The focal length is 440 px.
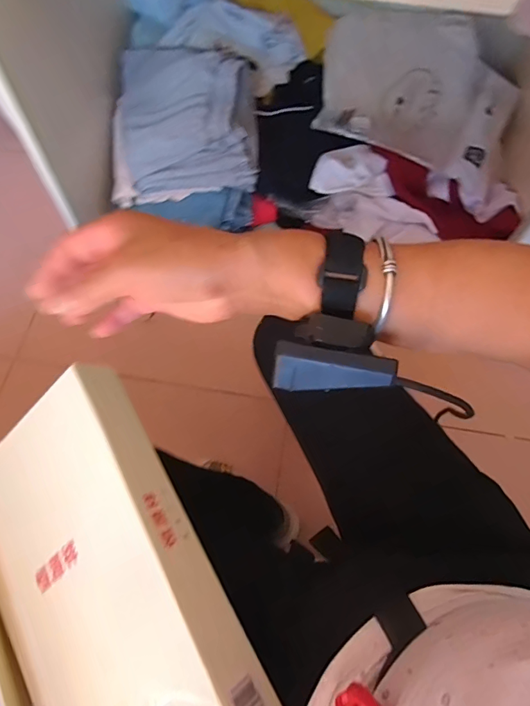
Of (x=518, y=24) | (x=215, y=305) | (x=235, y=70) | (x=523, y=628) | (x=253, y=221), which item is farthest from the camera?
(x=253, y=221)

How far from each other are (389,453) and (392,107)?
730 millimetres

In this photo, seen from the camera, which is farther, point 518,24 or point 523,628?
point 518,24

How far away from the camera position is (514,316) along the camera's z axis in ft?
0.778

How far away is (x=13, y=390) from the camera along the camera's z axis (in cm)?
88.7

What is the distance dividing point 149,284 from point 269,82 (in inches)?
34.04

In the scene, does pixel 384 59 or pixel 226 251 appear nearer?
pixel 226 251

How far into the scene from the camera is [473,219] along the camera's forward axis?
0.856 m

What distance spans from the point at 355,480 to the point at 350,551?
0.074 meters

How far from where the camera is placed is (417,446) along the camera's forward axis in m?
0.478

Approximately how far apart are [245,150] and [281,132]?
0.673ft

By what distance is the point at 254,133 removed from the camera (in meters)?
0.807

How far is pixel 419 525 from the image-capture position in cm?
45.6

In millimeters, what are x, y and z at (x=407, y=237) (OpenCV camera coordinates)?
(272, -220, 837)

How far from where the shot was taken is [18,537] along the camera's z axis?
0.445 m

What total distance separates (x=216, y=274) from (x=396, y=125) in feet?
2.645

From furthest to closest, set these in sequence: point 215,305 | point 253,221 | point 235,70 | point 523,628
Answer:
point 253,221
point 235,70
point 215,305
point 523,628

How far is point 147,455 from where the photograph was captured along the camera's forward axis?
406 mm

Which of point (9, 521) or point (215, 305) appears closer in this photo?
point (215, 305)

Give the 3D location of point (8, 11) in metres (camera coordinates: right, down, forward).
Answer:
(-0.308, -0.409, 0.527)

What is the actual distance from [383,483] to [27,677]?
399 mm

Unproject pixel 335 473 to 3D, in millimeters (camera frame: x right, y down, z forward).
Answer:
(79, 136, 495)

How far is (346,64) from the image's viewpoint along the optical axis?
33.67 inches
